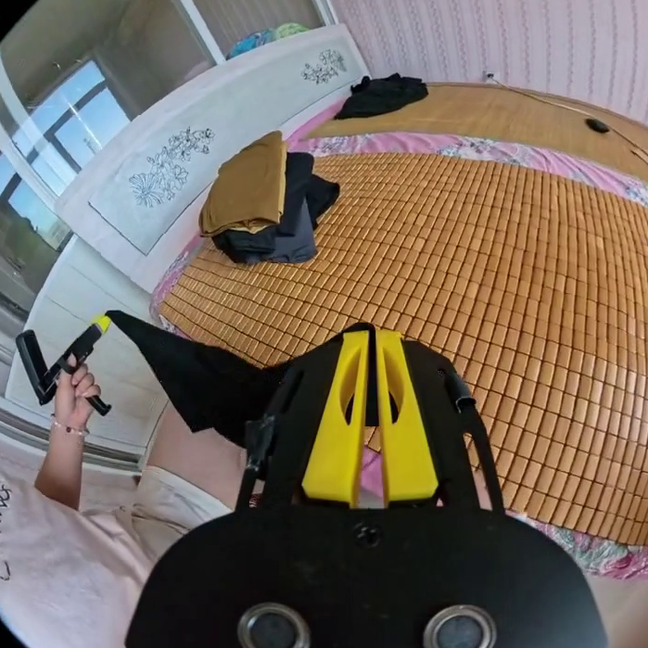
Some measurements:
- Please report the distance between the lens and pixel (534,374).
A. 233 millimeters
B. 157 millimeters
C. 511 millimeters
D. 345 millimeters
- D
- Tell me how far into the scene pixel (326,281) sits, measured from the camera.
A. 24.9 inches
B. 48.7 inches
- A
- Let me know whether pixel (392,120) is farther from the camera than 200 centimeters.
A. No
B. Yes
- A
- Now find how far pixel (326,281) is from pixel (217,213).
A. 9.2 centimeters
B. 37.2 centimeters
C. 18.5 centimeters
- B
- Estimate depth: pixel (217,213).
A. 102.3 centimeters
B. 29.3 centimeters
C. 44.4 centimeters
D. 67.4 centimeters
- D
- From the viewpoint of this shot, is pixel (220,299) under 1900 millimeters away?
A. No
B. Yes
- B
